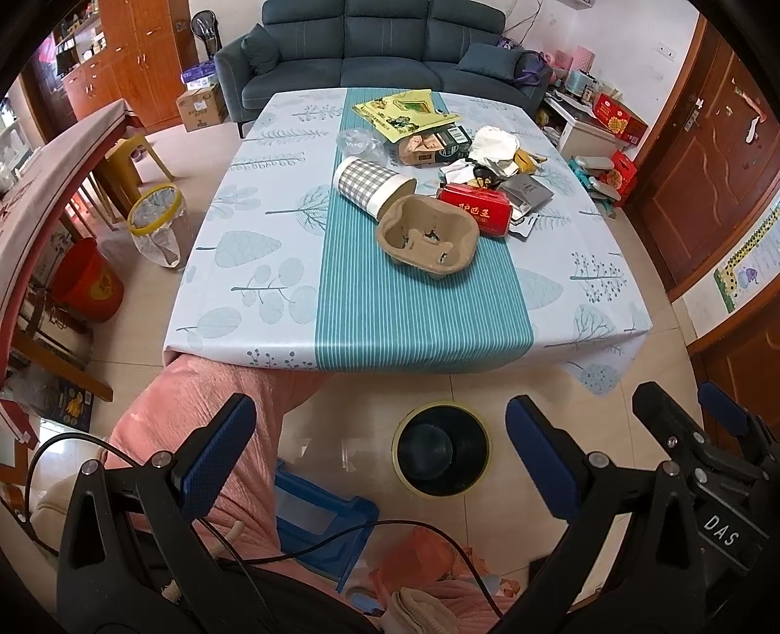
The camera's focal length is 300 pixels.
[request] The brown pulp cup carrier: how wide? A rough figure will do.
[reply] 4 inches
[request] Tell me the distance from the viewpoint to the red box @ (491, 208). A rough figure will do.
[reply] 13 inches
